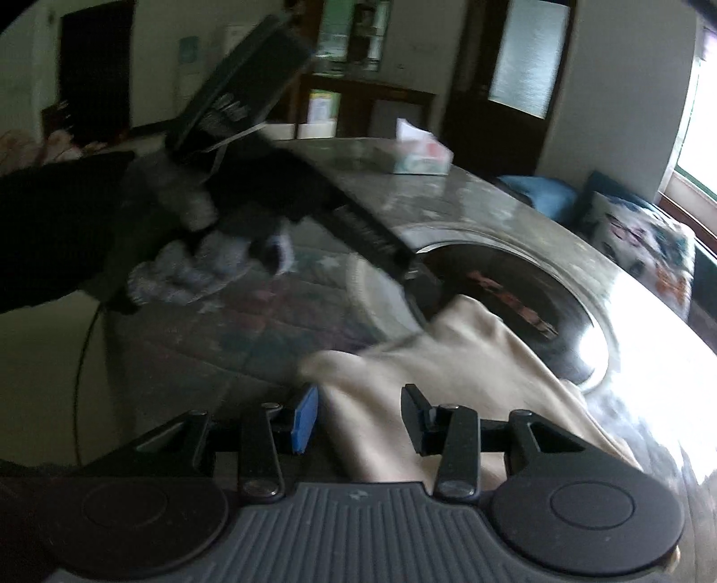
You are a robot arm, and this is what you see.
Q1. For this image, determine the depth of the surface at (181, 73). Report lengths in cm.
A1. 298.4

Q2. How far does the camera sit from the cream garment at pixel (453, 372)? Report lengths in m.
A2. 0.207

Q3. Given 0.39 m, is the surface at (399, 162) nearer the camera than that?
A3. no

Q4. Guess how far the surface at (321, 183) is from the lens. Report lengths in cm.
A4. 14.7

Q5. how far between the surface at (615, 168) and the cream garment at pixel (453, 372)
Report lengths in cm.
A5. 198.2

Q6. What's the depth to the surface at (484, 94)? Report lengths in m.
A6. 2.047

